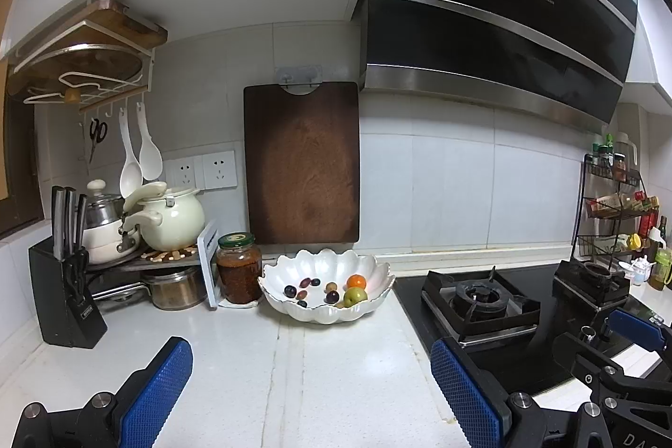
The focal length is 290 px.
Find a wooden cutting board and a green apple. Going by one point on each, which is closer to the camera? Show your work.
Wooden cutting board: pixel (300, 140), depth ≈ 63.2 cm
Green apple: pixel (355, 292), depth ≈ 56.6 cm
Depths: 56.6 < 63.2
Answer: green apple
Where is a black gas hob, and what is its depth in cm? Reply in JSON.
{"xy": [520, 360], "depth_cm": 37.9}
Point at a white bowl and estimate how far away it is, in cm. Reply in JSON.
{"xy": [326, 266], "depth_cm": 73.2}
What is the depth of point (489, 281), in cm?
56.1
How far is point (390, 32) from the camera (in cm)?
43.5
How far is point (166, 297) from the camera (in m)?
0.597
